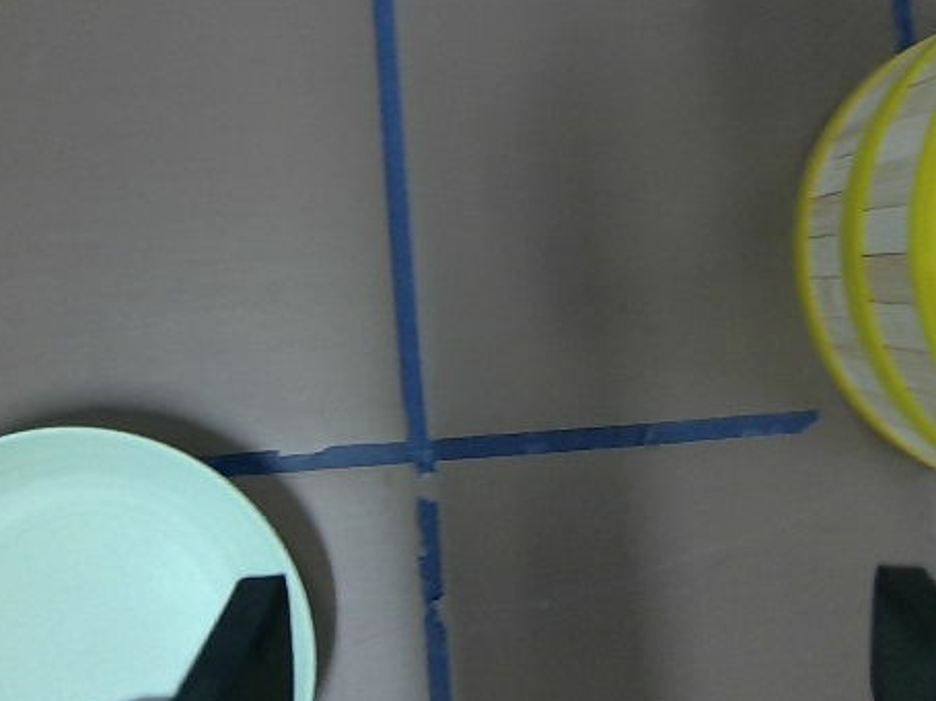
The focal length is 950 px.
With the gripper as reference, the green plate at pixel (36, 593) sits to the left.
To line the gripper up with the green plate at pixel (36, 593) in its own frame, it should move 22 cm left and 12 cm down.
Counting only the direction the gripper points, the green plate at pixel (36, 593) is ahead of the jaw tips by 25 cm.
